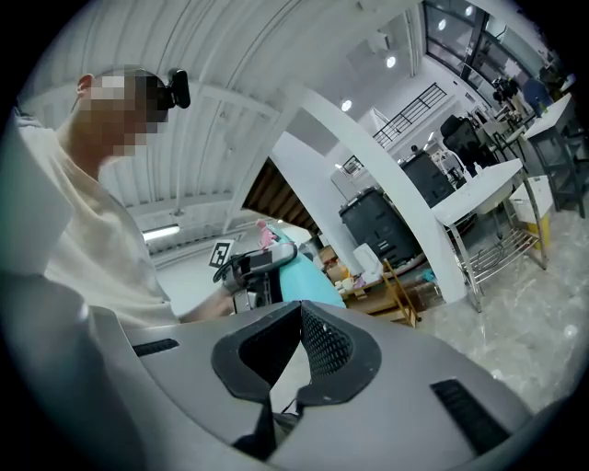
I'd like the distance from the camera to the surface at 190,200. Report lengths in m.

roughly 1.85 m

Depth estimate for the surface at 202,220, please. Report lengths in m.

roughly 2.54 m

What depth would a depth sensor at the camera report for the surface at 376,131, in m?

roughly 4.96 m

Camera distance of the surface at 213,235, in m?

roughly 3.25 m

How far is the surface at 297,281 from me, looking through this camera, in m?

roughly 0.19 m

